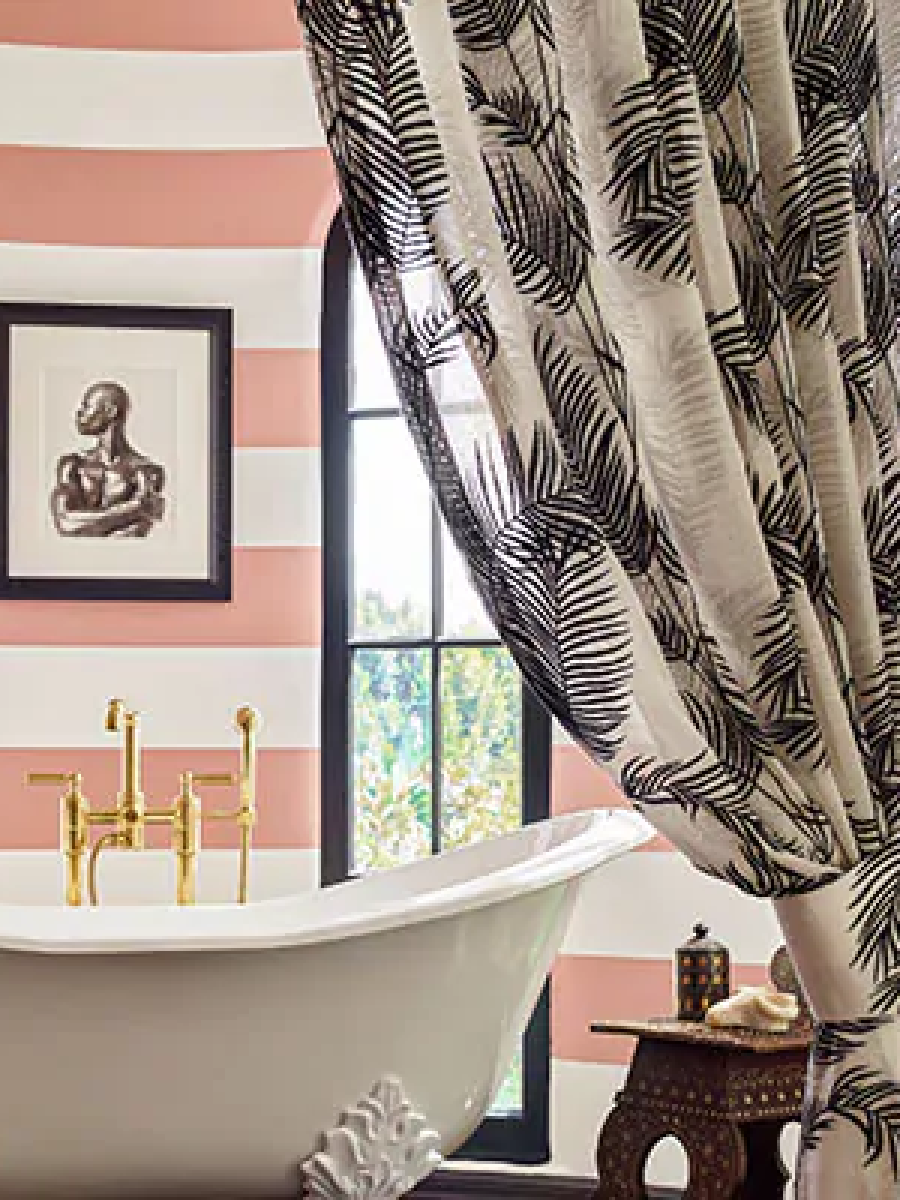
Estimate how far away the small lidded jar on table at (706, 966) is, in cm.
382.0
